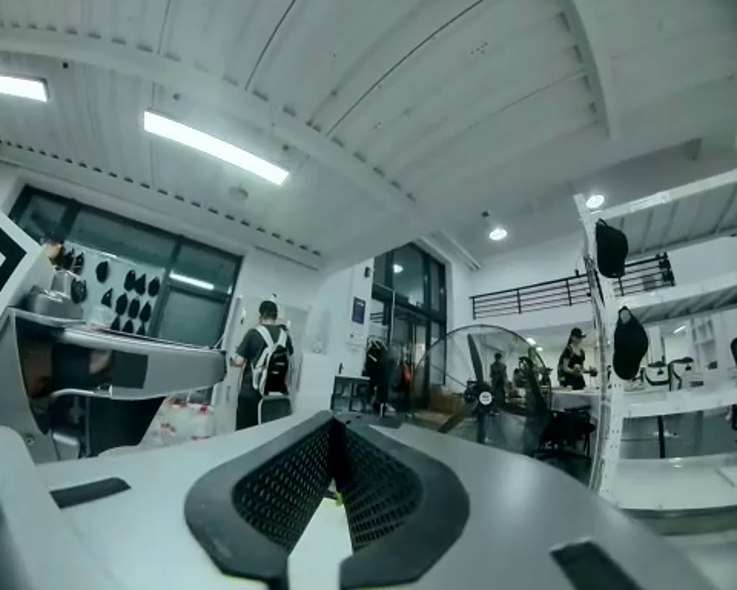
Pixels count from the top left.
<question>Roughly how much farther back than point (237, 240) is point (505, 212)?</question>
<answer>2.61 m</answer>
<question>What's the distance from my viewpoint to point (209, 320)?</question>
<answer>2.70 m</answer>
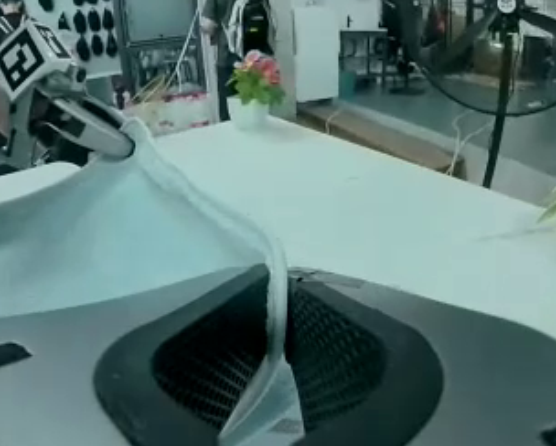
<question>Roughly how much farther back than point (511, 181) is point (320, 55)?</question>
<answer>1.20 m</answer>
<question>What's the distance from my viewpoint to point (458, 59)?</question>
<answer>0.81 m</answer>
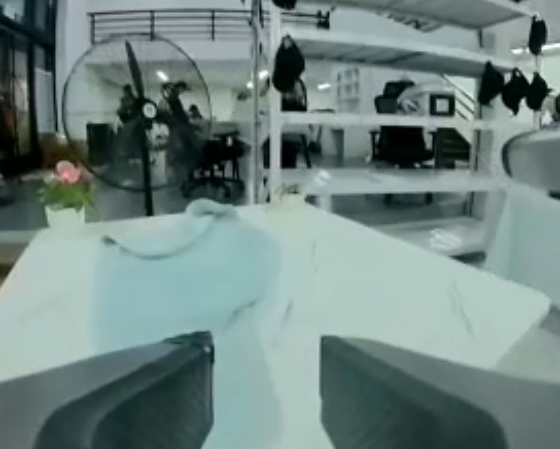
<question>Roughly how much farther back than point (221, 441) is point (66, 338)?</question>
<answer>0.09 m</answer>
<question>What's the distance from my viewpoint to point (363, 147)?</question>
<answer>6.04 m</answer>
